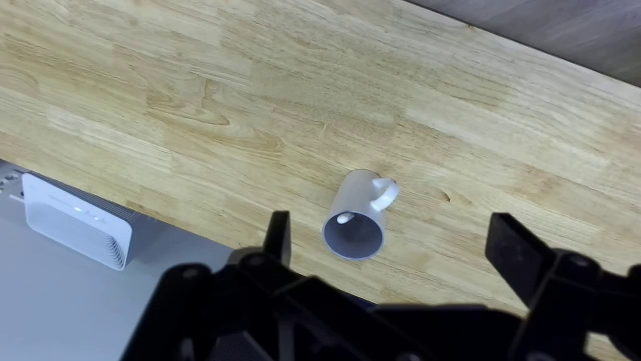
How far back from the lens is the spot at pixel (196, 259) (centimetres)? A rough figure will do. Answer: ~137 centimetres
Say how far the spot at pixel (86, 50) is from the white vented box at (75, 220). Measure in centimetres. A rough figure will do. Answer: ~73 centimetres
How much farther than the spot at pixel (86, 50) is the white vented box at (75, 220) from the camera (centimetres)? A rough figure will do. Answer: ~53 centimetres
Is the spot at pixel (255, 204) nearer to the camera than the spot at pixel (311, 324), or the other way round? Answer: The spot at pixel (311, 324)
